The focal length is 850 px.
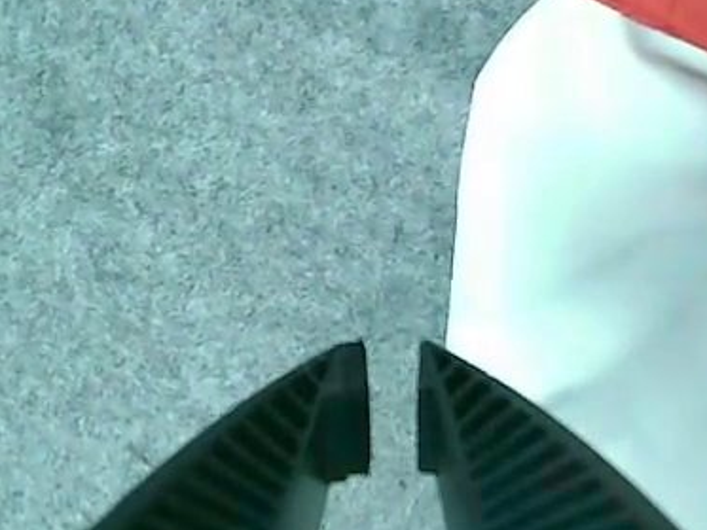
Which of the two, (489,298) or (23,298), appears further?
(23,298)

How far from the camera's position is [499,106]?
177 millimetres

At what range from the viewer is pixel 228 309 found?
0.774ft

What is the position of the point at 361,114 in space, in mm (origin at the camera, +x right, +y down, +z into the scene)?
(2, -39, 222)

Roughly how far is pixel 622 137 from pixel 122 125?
5.50 inches

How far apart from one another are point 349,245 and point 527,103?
0.070 metres

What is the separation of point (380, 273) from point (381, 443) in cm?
4.5

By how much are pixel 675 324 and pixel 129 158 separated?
0.504 ft

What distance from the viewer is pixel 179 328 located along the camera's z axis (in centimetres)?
24.0

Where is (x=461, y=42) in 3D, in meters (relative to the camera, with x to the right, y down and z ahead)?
(0.027, -0.057, 0.214)

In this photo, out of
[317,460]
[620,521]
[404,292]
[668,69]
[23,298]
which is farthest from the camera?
[23,298]

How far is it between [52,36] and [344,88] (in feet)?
0.280

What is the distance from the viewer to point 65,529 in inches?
9.99

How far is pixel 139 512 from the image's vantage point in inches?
3.74

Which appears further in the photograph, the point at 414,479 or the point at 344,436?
the point at 414,479

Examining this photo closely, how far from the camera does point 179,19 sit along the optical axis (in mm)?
233

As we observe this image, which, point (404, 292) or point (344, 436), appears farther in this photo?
point (404, 292)

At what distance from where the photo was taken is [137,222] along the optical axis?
24.1 cm

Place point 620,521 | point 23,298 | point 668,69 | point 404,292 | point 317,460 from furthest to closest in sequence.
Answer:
point 23,298 > point 404,292 > point 668,69 > point 317,460 > point 620,521

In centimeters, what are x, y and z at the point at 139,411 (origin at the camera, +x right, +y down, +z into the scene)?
(-5.9, 4.0, 24.5)

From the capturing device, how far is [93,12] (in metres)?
0.239

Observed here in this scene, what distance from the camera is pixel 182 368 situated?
241mm

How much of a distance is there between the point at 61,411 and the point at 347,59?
128 millimetres
